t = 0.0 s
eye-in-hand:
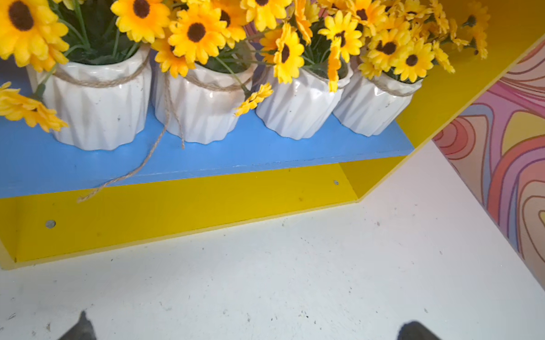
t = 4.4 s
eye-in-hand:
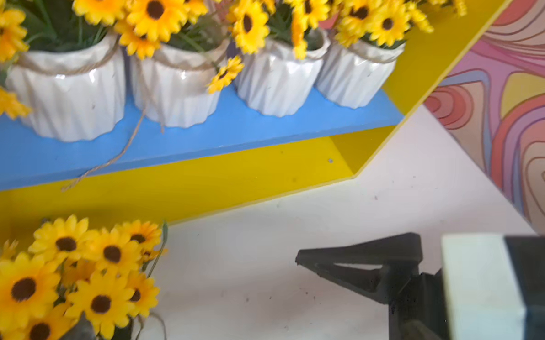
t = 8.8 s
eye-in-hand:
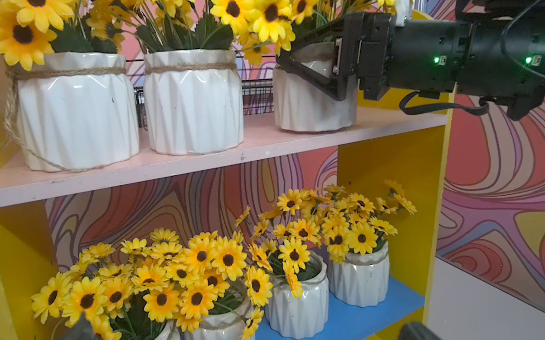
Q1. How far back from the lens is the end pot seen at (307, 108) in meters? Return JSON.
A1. {"estimate_m": 0.315}

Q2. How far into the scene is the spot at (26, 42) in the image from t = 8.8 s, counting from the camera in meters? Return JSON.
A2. {"estimate_m": 0.181}

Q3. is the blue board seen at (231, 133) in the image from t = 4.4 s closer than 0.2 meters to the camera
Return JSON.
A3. {"estimate": false}

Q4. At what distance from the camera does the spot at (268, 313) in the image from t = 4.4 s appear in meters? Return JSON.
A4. {"estimate_m": 0.372}

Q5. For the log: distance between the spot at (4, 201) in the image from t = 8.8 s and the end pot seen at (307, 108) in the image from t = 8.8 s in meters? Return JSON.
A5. {"estimate_m": 0.259}

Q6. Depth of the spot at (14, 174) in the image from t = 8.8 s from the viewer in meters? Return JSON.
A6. {"estimate_m": 0.212}

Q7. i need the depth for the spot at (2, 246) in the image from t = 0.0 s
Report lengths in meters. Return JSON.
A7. {"estimate_m": 0.255}

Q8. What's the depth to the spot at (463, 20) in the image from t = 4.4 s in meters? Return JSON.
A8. {"estimate_m": 0.372}

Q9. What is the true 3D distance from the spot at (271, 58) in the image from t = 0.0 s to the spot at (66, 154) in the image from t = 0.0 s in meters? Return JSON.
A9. {"estimate_m": 0.181}

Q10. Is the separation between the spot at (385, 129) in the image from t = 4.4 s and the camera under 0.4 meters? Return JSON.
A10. {"estimate": false}

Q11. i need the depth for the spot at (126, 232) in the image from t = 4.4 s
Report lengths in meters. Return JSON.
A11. {"estimate_m": 0.222}

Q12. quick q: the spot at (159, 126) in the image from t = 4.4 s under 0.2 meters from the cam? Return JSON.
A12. {"estimate": false}

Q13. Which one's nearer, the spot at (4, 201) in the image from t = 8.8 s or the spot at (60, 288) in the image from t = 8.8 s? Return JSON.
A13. {"estimate": "spot at (4, 201) in the image from t = 8.8 s"}

